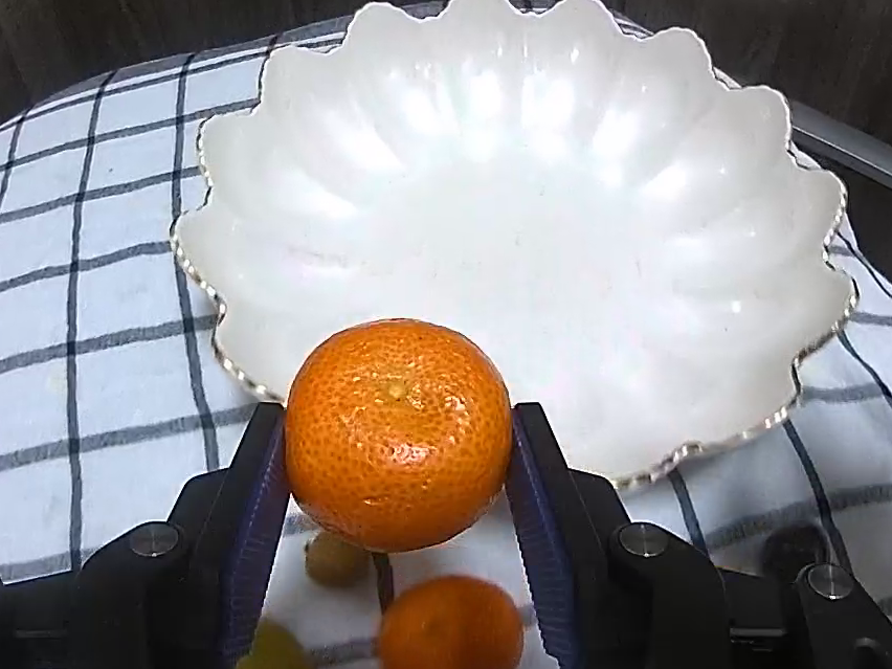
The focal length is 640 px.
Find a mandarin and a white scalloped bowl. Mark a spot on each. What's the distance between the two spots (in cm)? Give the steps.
Mandarin: at (395, 429), depth: about 10.0 cm
White scalloped bowl: at (558, 188), depth: about 32.8 cm
Difference in the image plane: about 10.6 cm
Depth difference = 32.8 - 10.0 = 22.8 cm
Straight-line distance = sqrt(difference in the image plane^2 + depth difference^2) = sqrt(10.6^2 + 22.8^2) = 25.1 cm
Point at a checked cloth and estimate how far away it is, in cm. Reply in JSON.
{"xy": [35, 401], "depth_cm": 26.3}
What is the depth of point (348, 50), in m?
0.334
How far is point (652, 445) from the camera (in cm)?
21.5
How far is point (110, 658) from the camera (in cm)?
5.2
